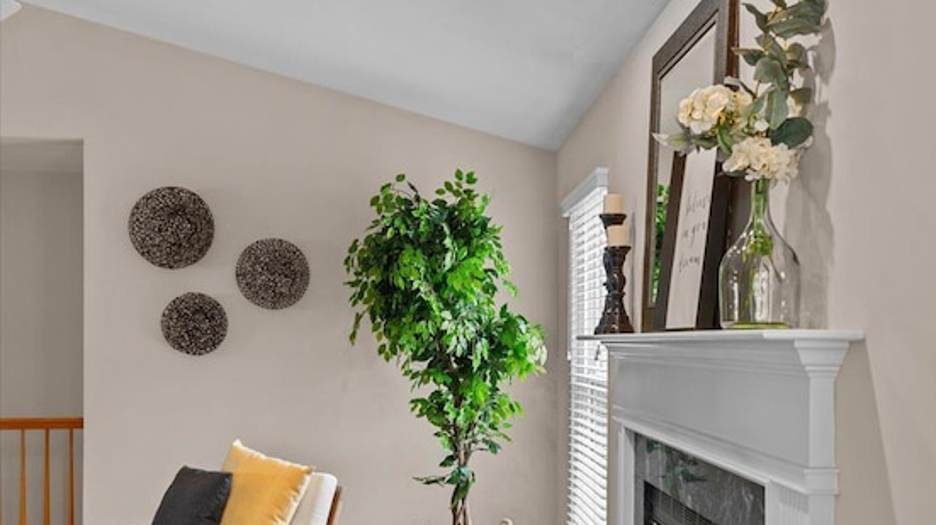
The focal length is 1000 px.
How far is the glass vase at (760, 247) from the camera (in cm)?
197.9
